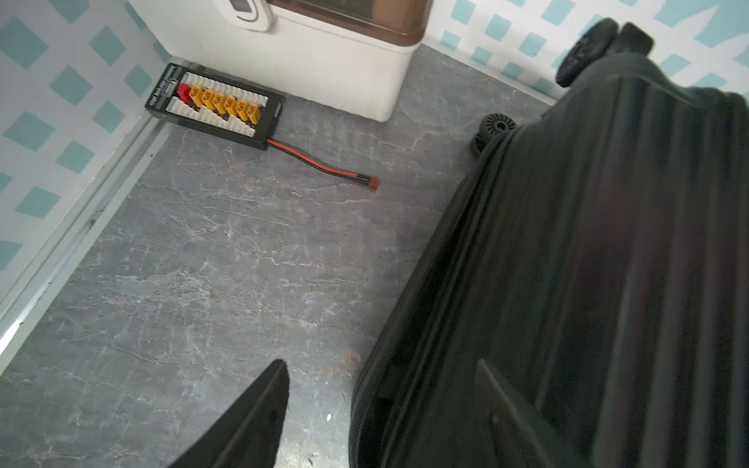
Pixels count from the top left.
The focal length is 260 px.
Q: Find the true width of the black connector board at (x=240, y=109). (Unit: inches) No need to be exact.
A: 3 in
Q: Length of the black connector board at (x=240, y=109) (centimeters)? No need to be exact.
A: 15 cm
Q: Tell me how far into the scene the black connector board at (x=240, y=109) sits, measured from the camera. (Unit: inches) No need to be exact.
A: 13 in
